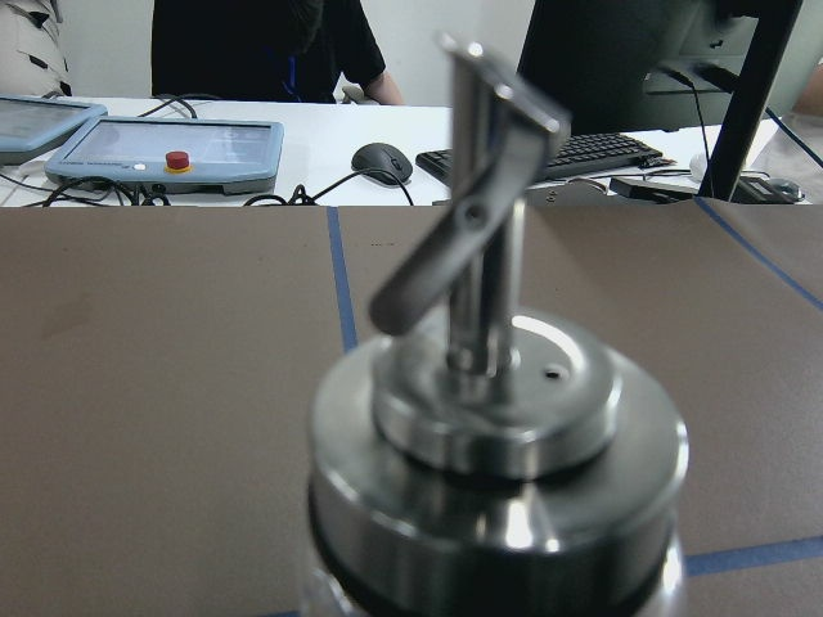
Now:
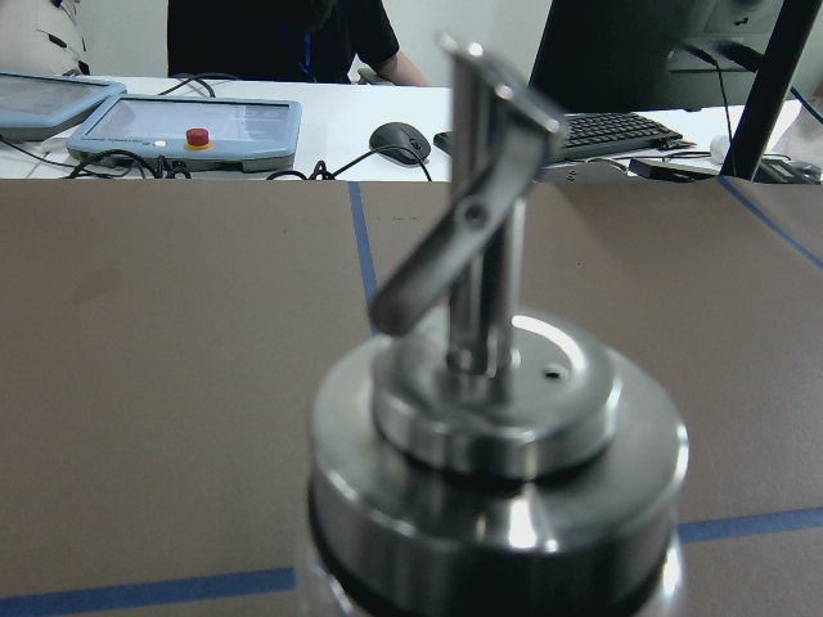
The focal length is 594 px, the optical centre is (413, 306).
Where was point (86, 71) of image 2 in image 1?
[68, 92]
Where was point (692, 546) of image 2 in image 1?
hidden
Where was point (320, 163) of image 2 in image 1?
[300, 187]
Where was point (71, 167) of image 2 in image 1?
[49, 191]
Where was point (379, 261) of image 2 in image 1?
[357, 289]
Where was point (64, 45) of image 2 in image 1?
[46, 66]
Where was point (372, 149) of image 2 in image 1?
[354, 171]
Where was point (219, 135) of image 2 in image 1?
[199, 158]
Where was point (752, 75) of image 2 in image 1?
[728, 95]
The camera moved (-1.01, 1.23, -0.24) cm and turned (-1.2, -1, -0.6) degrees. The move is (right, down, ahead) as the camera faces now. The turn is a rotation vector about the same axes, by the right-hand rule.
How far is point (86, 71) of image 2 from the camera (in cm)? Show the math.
Same point in image 1: (68, 92)
Lens distortion: small
Corrected for the turn = (68, 92) rotated by (1.2, 1, 0.6) degrees = (81, 76)
Parallax in x = 81 − 86 = -5 px, too small to triangulate
Estimated depth ≈ 123.6 cm
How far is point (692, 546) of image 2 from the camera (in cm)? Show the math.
Same point in image 1: hidden, so can't triangulate
Estimated depth ≈ 28.0 cm
